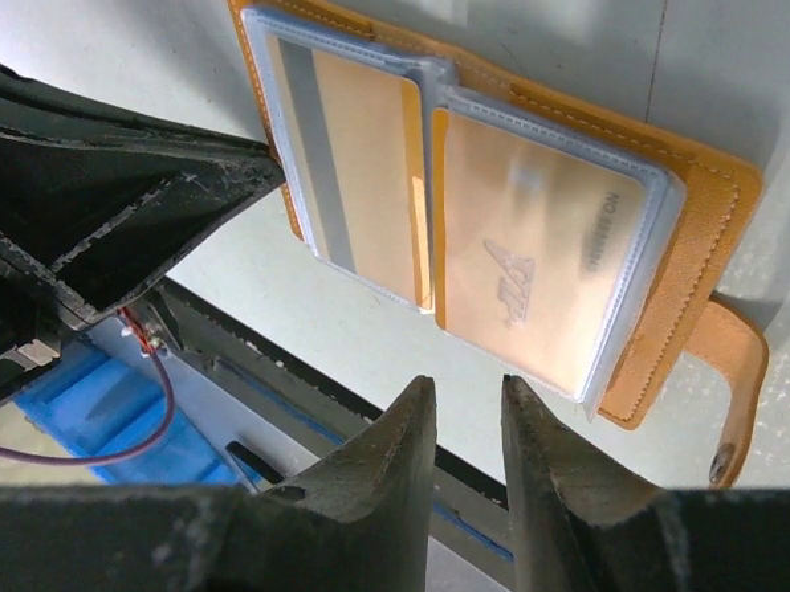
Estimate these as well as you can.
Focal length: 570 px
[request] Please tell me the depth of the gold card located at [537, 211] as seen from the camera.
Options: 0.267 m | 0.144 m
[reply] 0.144 m
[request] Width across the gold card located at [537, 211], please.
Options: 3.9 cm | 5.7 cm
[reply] 5.7 cm
